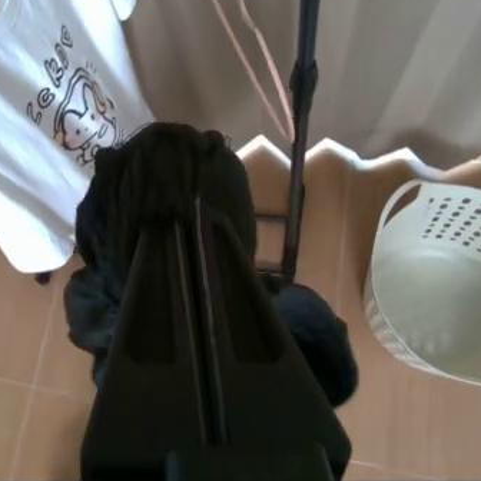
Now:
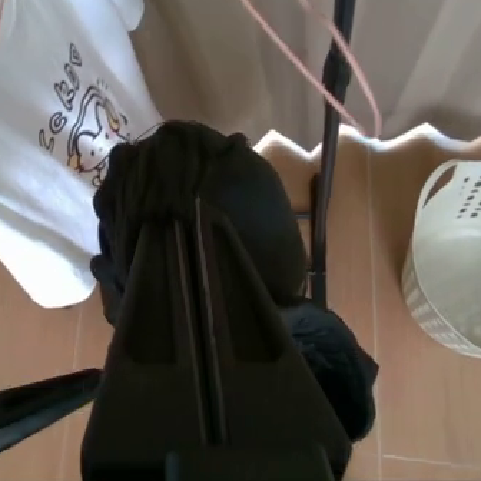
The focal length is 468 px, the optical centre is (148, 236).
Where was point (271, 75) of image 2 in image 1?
[261, 80]
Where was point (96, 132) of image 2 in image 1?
[82, 112]
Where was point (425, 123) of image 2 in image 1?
[405, 148]
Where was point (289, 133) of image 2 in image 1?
[275, 140]
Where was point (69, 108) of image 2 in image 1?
[57, 85]
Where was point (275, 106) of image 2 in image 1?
[264, 111]
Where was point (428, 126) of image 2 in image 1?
[408, 151]
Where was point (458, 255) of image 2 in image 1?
[420, 273]
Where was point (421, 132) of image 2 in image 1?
[401, 156]
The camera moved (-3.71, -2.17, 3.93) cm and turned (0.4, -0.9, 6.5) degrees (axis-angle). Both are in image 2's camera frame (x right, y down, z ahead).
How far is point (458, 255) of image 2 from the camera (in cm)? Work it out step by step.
Same point in image 1: (420, 273)
Lens distortion: too large to triangulate
Estimated depth ~ 107.7 cm
